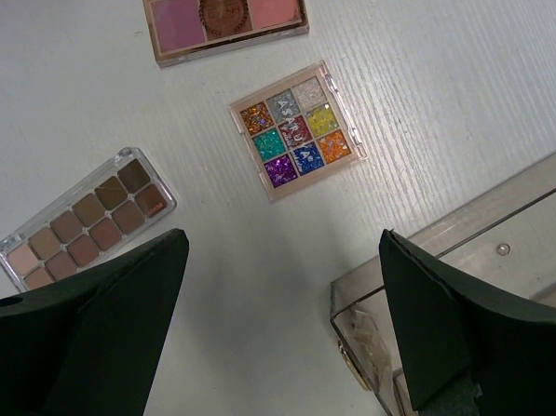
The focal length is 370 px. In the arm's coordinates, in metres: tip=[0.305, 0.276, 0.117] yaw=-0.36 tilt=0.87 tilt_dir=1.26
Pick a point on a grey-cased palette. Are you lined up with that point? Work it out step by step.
Grey-cased palette: at (88, 219)
Spot straight below the gripper: (297, 220)
Gap right in the picture ≈ -0.147 m
Gap up in the picture ≈ -0.001 m
Picture right, in the arm's axes = (cos(yaw), sin(yaw)) = (cos(-0.36), sin(-0.36)) = (0.936, -0.352)
Picture up, in the arm's axes = (-sin(yaw), cos(yaw)) = (0.352, 0.936)
Move = gap right × picture right + gap up × picture up = -0.147 × (0.936, -0.352) + (-0.001) × (0.352, 0.936) = (-0.138, 0.051) m
Goal = tip + move = (0.305, 0.276) + (-0.138, 0.051) = (0.167, 0.327) m
Distance to move = √((-0.138)² + 0.051²) = 0.147 m
Lined up (within 0.02 m)? 0.147 ≥ 0.02, so no
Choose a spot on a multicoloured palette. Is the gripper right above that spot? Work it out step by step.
Multicoloured palette: at (296, 130)
Spot straight below the gripper: (297, 220)
Gap right in the picture ≈ -0.001 m
Gap up in the picture ≈ 0.059 m
Picture right, in the arm's axes = (cos(yaw), sin(yaw)) = (cos(-0.36), sin(-0.36)) = (0.936, -0.352)
Picture up, in the arm's axes = (-sin(yaw), cos(yaw)) = (0.352, 0.936)
Move = gap right × picture right + gap up × picture up = -0.001 × (0.936, -0.352) + 0.059 × (0.352, 0.936) = (0.020, 0.056) m
Goal = tip + move = (0.305, 0.276) + (0.020, 0.056) = (0.325, 0.332) m
Distance to move = √(0.020² + 0.056²) = 0.059 m
Lined up (within 0.02 m)? 0.059 ≥ 0.02, so no
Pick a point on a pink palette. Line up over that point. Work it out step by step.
Pink palette: at (224, 14)
Spot straight below the gripper: (297, 220)
Gap right in the picture ≈ -0.048 m
Gap up in the picture ≈ 0.136 m
Picture right, in the arm's axes = (cos(yaw), sin(yaw)) = (cos(-0.36), sin(-0.36)) = (0.936, -0.352)
Picture up, in the arm's axes = (-sin(yaw), cos(yaw)) = (0.352, 0.936)
Move = gap right × picture right + gap up × picture up = -0.048 × (0.936, -0.352) + 0.136 × (0.352, 0.936) = (0.003, 0.144) m
Goal = tip + move = (0.305, 0.276) + (0.003, 0.144) = (0.308, 0.420) m
Distance to move = √(0.003² + 0.144²) = 0.144 m
Lined up already (within 0.02 m)? 0.144 ≥ 0.02, so no
